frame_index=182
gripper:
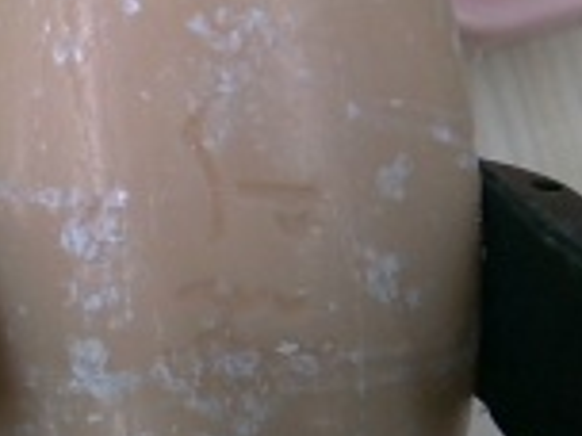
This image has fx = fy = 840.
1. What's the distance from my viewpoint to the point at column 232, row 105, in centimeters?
The point at column 232, row 105 sits about 6.9cm away.
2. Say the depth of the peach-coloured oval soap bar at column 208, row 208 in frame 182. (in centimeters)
Close to 6.9cm.
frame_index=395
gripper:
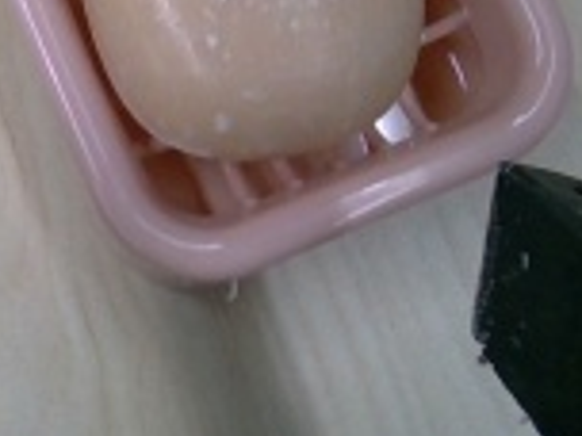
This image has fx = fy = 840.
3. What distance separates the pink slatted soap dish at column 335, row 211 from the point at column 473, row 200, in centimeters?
Approximately 5.0cm.
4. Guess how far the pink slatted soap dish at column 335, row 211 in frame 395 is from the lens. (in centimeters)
13.8cm.
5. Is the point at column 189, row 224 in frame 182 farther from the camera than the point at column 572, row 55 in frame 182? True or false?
false
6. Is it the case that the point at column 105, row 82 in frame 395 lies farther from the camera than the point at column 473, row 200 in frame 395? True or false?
false
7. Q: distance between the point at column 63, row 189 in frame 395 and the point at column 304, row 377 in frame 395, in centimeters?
Looks like 6.0cm.
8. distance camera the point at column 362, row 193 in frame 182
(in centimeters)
About 7.2cm.
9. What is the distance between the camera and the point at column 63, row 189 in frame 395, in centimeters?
16.1cm or so.
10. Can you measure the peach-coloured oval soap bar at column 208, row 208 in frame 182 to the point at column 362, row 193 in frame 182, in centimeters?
1.3cm or so.
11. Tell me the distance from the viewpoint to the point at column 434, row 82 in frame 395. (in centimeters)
It's 15.9cm away.
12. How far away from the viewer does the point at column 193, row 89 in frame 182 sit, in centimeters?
6.8cm, roughly.
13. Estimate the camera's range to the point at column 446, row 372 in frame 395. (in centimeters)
It's about 17.4cm away.
